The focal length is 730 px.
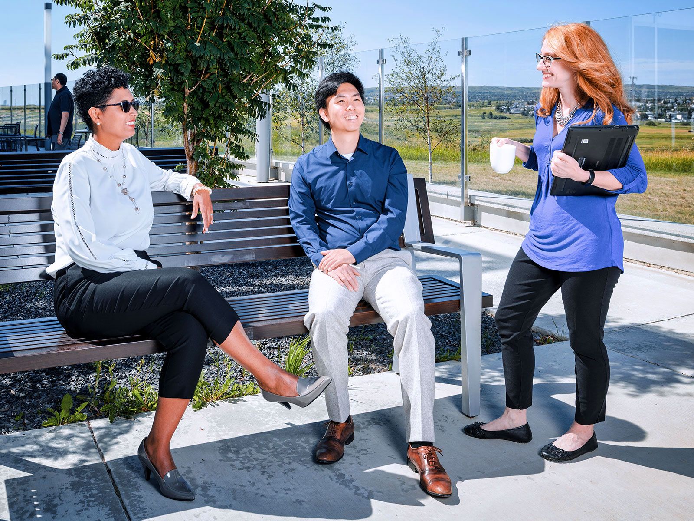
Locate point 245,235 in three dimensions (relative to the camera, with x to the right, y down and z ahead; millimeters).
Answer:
(-553, -138, 3951)

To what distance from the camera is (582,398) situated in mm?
3016

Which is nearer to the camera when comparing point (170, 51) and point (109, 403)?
point (109, 403)

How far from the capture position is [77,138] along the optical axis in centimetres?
1661

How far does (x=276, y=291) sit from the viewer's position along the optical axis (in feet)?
19.8

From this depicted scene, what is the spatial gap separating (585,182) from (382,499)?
56.1 inches

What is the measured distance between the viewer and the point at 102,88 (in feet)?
9.99

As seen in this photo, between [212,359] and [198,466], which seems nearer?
[198,466]

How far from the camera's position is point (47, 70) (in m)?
17.8

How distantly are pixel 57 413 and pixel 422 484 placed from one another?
1.78 metres

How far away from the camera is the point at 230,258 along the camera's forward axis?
388 centimetres

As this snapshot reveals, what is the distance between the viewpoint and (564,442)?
3.06 metres

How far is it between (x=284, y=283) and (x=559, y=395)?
3.12 m

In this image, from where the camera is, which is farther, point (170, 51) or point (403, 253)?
point (170, 51)

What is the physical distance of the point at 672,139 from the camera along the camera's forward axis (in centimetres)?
664

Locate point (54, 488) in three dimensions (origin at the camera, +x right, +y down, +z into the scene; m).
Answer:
(-1.12, 0.87, 2.79)

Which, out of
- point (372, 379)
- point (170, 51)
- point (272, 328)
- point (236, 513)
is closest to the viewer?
point (236, 513)

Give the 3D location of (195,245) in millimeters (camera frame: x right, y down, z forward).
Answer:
(-796, -79, 3818)

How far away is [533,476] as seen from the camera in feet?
9.55

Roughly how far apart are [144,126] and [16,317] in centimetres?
913

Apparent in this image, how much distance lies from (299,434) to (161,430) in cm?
73

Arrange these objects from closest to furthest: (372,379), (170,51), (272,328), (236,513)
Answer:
(236,513), (272,328), (372,379), (170,51)

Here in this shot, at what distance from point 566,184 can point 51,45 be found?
17.4m
